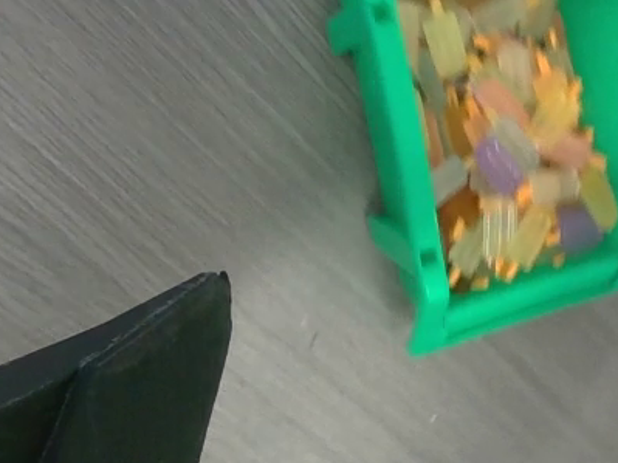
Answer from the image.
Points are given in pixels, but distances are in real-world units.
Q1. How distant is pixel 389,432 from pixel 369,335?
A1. Best guess: 5.2 centimetres.

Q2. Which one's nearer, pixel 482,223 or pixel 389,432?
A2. Pixel 482,223 is in front.

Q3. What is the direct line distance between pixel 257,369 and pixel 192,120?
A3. Somewhere around 11.6 centimetres.

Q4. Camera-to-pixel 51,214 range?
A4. The camera is 29.7 centimetres from pixel 51,214.

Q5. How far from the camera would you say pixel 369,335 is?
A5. Depth: 32.6 centimetres.

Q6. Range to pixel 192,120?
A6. The depth is 30.0 centimetres.

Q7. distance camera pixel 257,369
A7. Roughly 32.0 centimetres.

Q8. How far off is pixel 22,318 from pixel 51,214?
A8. Around 4.5 centimetres.

